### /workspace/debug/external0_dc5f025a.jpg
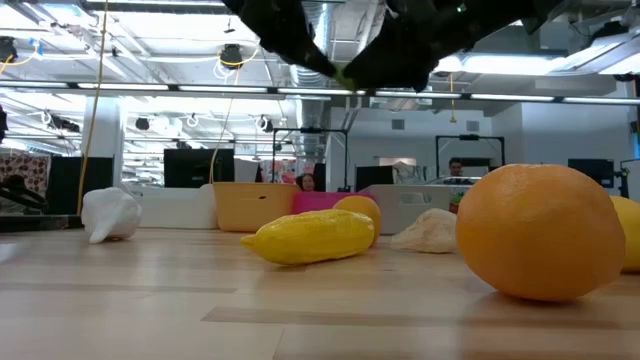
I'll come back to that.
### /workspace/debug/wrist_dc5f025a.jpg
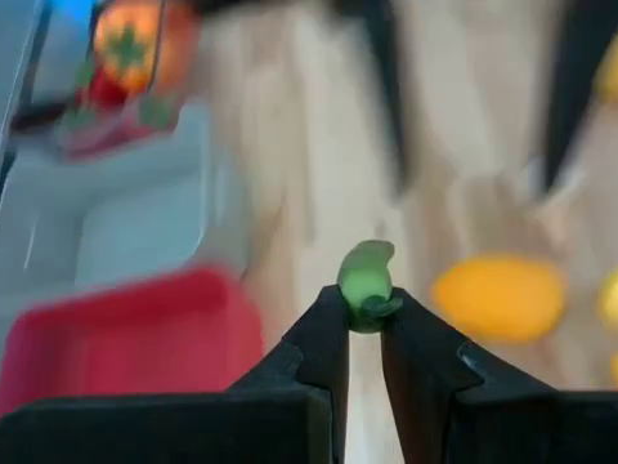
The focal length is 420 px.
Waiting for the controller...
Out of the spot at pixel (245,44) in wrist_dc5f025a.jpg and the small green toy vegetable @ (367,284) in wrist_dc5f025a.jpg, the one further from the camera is the spot at pixel (245,44) in wrist_dc5f025a.jpg.
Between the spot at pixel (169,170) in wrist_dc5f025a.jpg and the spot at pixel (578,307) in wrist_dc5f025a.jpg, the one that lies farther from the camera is the spot at pixel (169,170) in wrist_dc5f025a.jpg.
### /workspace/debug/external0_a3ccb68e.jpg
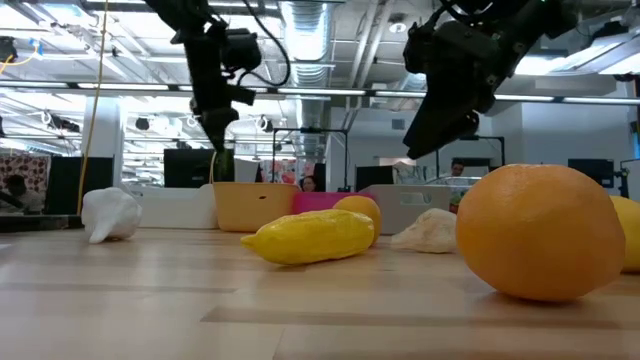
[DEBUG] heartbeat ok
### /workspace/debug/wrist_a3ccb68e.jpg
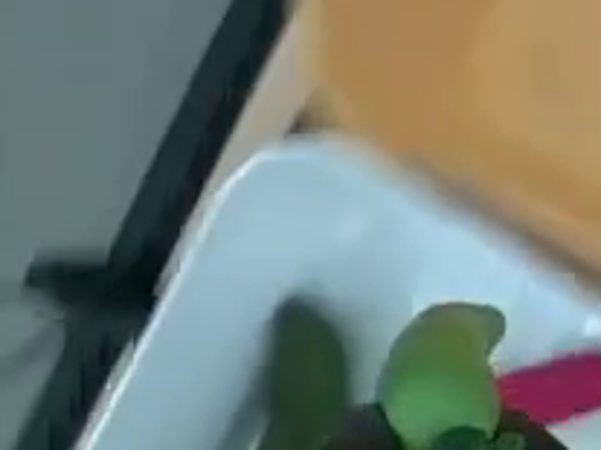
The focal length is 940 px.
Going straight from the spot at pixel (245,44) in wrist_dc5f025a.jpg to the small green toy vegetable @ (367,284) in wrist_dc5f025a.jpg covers 43.6 centimetres.
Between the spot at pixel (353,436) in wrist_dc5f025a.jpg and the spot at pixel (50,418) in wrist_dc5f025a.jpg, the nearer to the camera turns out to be the spot at pixel (50,418) in wrist_dc5f025a.jpg.
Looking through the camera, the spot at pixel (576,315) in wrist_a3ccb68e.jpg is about 24.1 centimetres away.
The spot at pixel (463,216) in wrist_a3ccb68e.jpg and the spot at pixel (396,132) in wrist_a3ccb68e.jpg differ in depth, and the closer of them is the spot at pixel (463,216) in wrist_a3ccb68e.jpg.
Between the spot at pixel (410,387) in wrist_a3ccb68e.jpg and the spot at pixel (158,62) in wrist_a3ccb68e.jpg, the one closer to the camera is the spot at pixel (410,387) in wrist_a3ccb68e.jpg.
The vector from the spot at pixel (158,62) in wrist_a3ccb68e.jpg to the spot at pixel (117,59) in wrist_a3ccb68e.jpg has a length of 6.8 centimetres.
